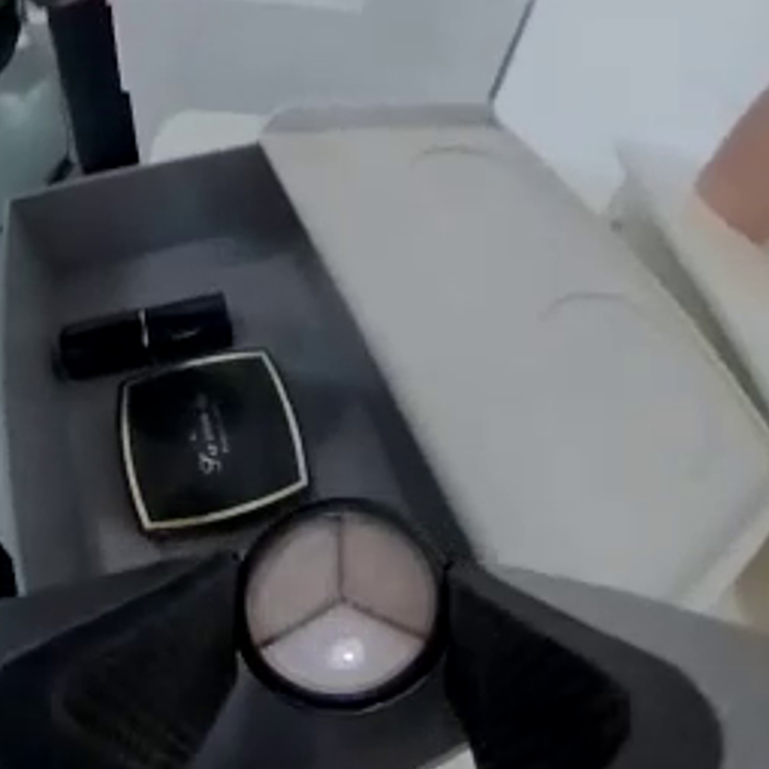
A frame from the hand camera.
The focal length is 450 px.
Given the square black compact near 212,435 and the box near 164,233, return the one closer to the camera.
The square black compact.

What's the square black compact near 212,435's width?
6.6 centimetres.

Could you figure out which of the round three-shade compact near 342,613 and the black lipstick near 143,330 is farther away?
The black lipstick.

